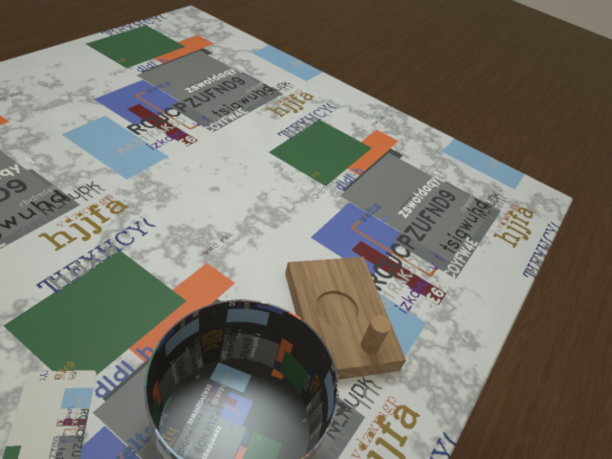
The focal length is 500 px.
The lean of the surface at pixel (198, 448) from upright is 90 deg.
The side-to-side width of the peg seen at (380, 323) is 18 millimeters.
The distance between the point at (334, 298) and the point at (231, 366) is 124 millimeters.
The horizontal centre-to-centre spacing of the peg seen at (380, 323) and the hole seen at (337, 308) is 50 millimeters.
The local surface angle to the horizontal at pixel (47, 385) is 0 deg.
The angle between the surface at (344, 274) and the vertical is 90 deg.
